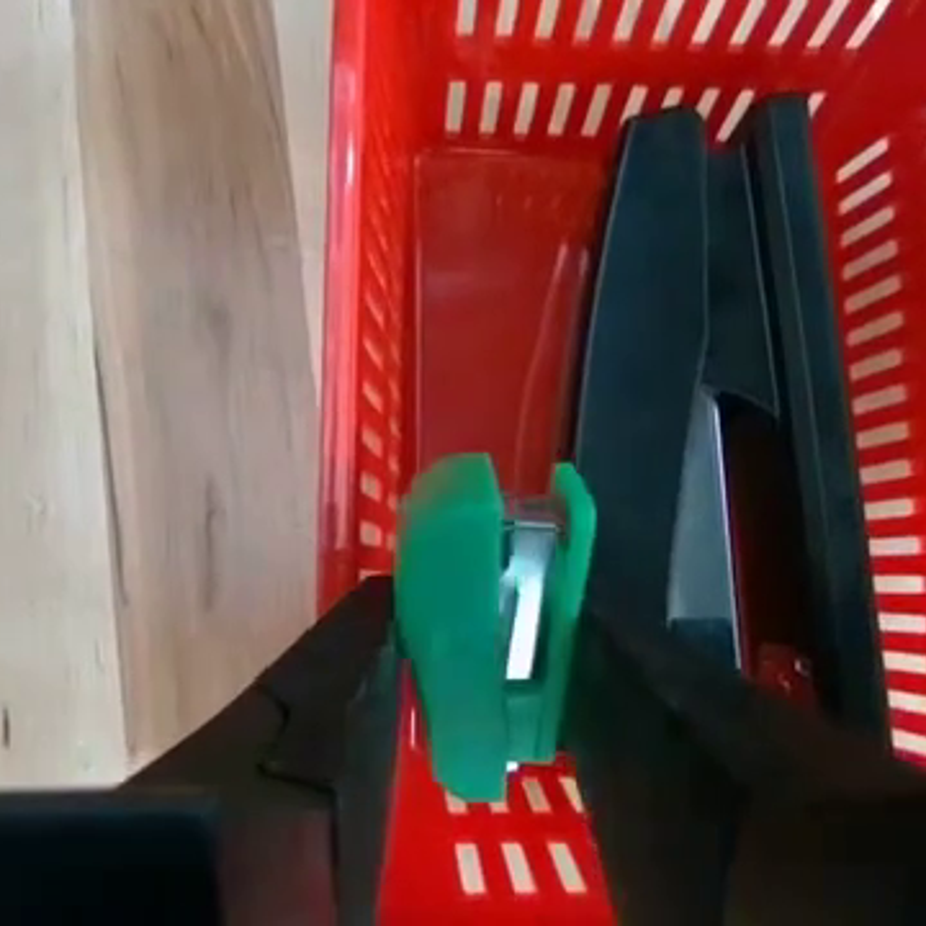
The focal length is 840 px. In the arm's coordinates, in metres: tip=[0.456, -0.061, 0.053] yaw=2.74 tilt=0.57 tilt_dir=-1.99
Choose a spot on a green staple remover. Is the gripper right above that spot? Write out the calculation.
Green staple remover: at (487, 618)
Where the gripper would land: (484, 605)
Offset right in the picture ≈ -0.002 m
Offset up in the picture ≈ -0.002 m
Picture right, in the arm's axes = (cos(yaw), sin(yaw)) = (cos(2.74), sin(2.74)) = (-0.920, 0.391)
Picture up, in the arm's axes = (-sin(yaw), cos(yaw)) = (-0.391, -0.920)
Move = offset right × picture right + offset up × picture up = -0.002 × (-0.920, 0.391) + (-0.002) × (-0.391, -0.920) = (0.003, 0.001) m
New position = tip + move = (0.456, -0.061) + (0.003, 0.001) = (0.459, -0.060) m
Length of the move = √(0.003² + 0.001²) = 0.003 m
Lined up (within 0.02 m)? 0.003 < 0.02, so yes
